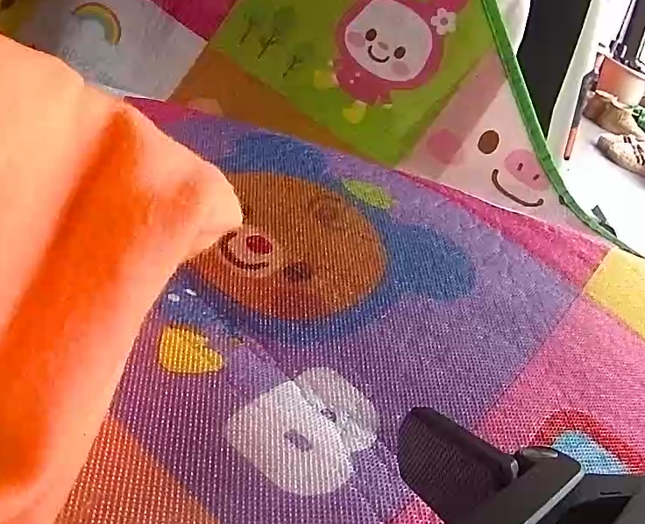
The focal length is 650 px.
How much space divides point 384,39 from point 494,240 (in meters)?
0.279

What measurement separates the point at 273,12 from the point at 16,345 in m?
0.441

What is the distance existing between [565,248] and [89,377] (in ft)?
0.815

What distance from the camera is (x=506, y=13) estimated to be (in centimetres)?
51.1

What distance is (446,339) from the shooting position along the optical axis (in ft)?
0.749

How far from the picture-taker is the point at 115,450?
0.519ft

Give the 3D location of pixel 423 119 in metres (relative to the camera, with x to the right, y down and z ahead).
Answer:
(0.086, -0.116, 0.531)

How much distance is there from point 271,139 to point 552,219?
0.286 meters

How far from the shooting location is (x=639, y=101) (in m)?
2.855

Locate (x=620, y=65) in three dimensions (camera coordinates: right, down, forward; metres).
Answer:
(1.472, -0.911, 2.813)

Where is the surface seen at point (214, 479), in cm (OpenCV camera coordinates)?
(-2.6, 5.6, 16.1)

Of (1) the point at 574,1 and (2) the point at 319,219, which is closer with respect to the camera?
(2) the point at 319,219

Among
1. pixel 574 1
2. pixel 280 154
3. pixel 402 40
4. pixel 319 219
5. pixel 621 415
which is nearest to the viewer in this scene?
pixel 621 415

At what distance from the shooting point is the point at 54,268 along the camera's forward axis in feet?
0.425

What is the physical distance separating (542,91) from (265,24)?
2.540 ft

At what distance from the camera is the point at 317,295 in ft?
0.756

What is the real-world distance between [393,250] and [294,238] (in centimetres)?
4.0

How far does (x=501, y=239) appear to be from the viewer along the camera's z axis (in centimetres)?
29.0

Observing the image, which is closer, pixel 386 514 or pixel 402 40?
pixel 386 514

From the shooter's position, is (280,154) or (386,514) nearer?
(386,514)

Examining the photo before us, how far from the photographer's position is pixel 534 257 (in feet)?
0.944

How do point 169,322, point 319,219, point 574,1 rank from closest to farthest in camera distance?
1. point 169,322
2. point 319,219
3. point 574,1

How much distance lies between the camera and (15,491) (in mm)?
105
